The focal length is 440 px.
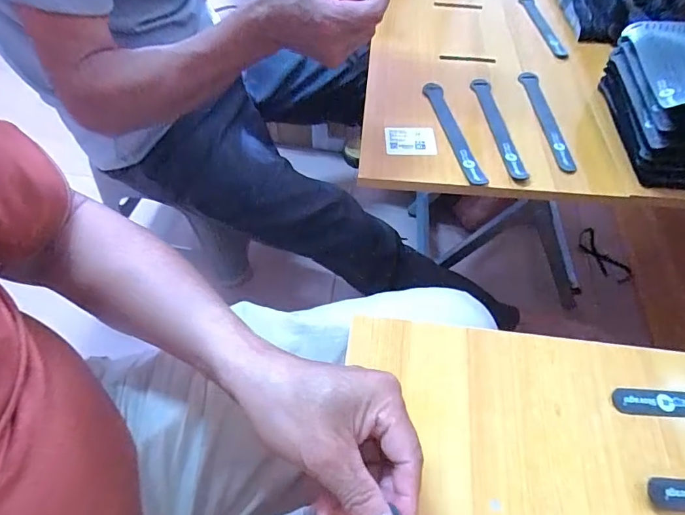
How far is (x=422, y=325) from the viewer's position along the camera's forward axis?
0.369 meters

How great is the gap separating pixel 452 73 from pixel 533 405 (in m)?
0.536

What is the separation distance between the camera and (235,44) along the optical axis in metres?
0.472

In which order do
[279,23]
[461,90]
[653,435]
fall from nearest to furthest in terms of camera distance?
[653,435] → [279,23] → [461,90]

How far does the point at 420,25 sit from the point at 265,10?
0.448 metres

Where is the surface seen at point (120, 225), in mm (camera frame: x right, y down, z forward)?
(-178, -26, 358)

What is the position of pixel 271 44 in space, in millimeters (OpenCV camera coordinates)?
(-74, -225, 464)

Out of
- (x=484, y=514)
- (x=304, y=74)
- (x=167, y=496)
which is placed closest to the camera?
(x=484, y=514)

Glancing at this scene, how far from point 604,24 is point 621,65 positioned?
0.657ft

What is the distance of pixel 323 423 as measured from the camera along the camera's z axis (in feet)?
0.810

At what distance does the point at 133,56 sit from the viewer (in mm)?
472

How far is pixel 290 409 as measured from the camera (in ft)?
0.823

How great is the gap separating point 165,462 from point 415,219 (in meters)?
0.886

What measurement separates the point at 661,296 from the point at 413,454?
99.3cm

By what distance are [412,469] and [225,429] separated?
0.187 metres

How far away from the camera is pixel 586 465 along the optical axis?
306 millimetres

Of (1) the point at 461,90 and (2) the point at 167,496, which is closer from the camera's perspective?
(2) the point at 167,496

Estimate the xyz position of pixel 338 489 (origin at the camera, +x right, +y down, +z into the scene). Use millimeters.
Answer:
(-2, 129, 245)

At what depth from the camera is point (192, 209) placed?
735 millimetres

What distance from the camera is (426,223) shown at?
1.132 meters

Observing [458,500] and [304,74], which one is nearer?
[458,500]

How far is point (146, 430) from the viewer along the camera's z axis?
355 millimetres

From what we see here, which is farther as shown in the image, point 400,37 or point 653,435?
point 400,37
